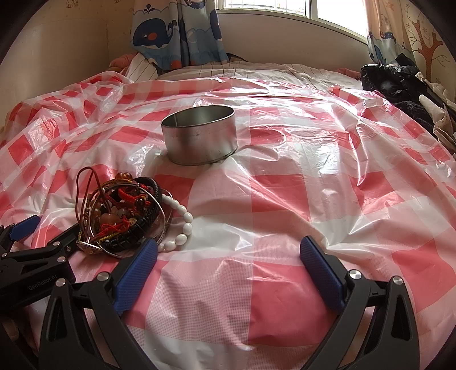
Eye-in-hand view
Could a parallel gripper set to 0.04 m close around the empty round metal tin? Answer yes or no.
no

Estimate the distance from the camera to the red-and-white checked plastic sheet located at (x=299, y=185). I need it in m. Reply in plain English.
Roughly 0.16 m from the viewpoint.

i need the depth for the empty round metal tin
I need it in m. Reply in plain English.
0.18 m or so.

